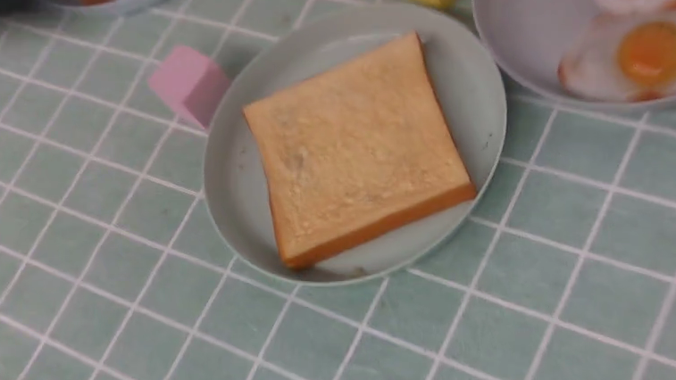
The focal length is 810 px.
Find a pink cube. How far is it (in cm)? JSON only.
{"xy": [188, 82], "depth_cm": 51.0}
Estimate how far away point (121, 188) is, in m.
0.55
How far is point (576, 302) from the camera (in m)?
0.41
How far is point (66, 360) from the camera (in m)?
0.50
